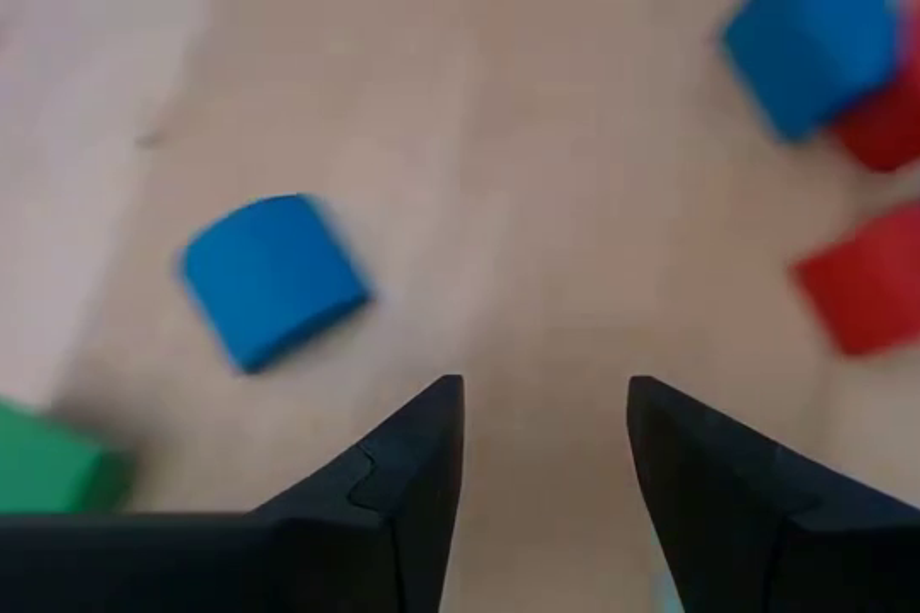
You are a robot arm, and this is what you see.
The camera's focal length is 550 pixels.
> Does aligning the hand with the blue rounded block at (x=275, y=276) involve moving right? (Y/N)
N.
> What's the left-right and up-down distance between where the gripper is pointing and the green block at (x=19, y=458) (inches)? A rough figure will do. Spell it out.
Four inches to the left; zero inches down.
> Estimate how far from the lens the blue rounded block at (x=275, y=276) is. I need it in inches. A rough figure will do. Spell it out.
Five inches.
